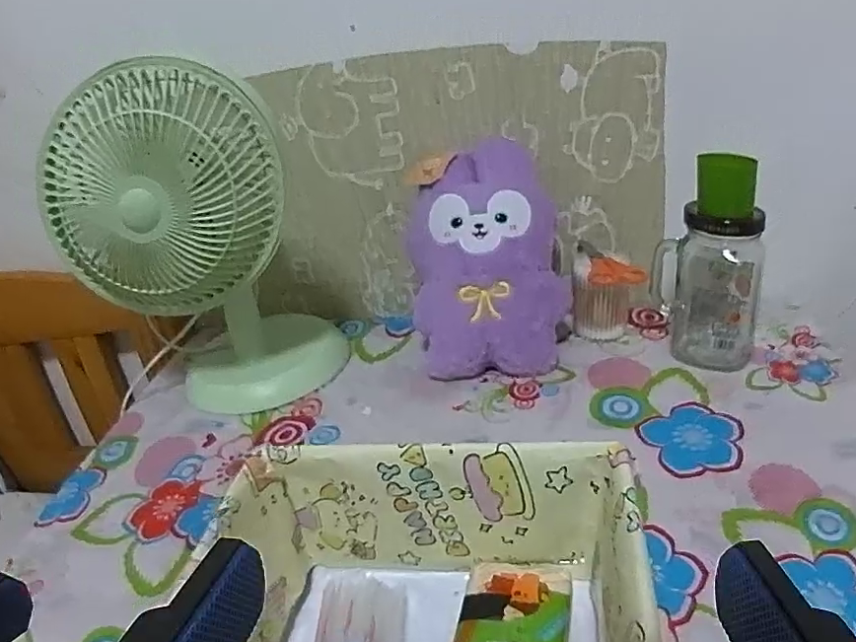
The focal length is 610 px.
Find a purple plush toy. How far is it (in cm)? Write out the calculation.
Position in the image: (479, 236)
Edge pixels: (415, 268), (551, 252)
Size in the image = √((551 − 415)² + (268 − 252)²) = 137 px
True size ≈ 12.2 cm
Distance from the camera = focal length × true size ÷ size in the image = 610 × 12.2 ÷ 137 = 54.3 cm
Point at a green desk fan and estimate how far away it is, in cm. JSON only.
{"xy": [161, 182], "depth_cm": 37.3}
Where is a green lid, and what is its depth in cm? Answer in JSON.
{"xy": [726, 178], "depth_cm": 44.2}
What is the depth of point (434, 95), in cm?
54.8
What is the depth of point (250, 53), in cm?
52.5
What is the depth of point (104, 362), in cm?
69.3
